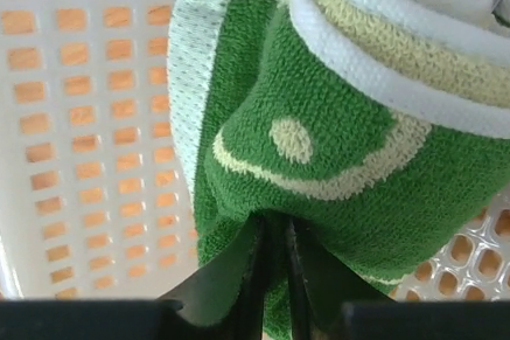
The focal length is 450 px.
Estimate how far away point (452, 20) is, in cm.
9.5
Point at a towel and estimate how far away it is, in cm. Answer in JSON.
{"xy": [354, 95], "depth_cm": 10.3}
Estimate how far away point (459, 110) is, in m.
0.098
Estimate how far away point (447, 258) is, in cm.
17.0
